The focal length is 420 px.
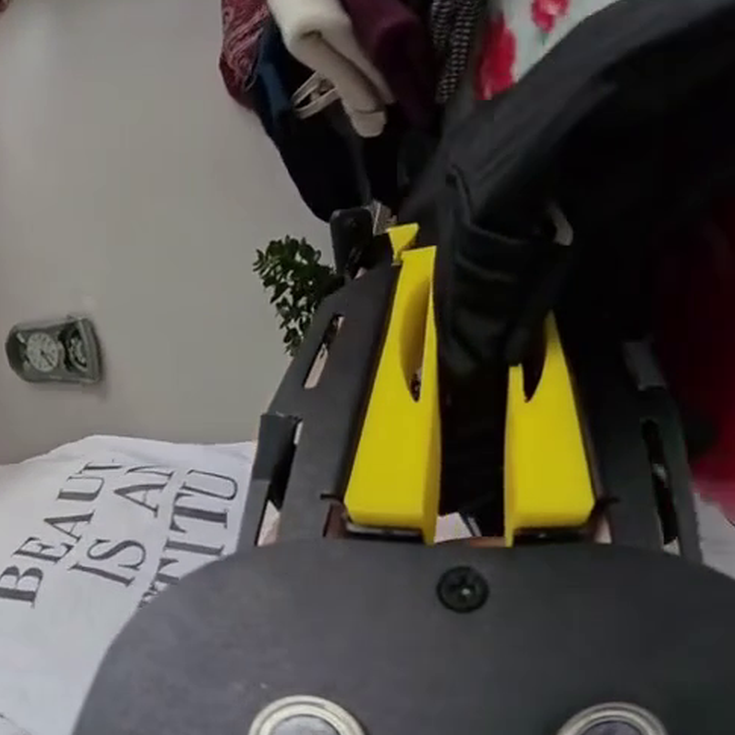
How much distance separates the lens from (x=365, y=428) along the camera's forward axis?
0.078m

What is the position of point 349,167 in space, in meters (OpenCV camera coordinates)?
(-0.040, -0.336, 0.671)

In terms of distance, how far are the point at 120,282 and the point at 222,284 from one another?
1.335 feet

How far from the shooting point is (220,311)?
1487 mm

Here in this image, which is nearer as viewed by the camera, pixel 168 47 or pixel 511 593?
pixel 511 593

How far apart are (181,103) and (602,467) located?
5.588 feet

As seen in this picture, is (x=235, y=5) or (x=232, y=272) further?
(x=232, y=272)

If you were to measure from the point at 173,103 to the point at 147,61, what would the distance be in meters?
0.225

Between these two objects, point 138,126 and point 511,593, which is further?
point 138,126

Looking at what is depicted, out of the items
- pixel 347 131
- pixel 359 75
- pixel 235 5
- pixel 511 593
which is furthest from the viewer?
pixel 235 5

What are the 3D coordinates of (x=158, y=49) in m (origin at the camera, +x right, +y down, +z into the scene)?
(-0.861, -1.110, 1.212)

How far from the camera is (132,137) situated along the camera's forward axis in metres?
1.306

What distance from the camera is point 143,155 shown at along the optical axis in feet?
4.356

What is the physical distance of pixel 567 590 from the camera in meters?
0.048

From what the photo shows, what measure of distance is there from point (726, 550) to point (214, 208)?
1567 millimetres

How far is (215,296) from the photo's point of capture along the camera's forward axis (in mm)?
1474

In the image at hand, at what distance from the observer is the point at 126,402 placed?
5.143 feet

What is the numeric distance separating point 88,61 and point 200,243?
0.914m

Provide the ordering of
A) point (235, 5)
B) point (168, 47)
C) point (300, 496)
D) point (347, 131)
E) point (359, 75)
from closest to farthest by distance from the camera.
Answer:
point (300, 496)
point (359, 75)
point (347, 131)
point (235, 5)
point (168, 47)

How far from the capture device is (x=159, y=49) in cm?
121.1

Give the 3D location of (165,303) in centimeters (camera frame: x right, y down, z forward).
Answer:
(-74.1, -19.7, 147.4)

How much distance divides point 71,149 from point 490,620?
1903mm

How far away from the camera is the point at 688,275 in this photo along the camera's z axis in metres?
0.148
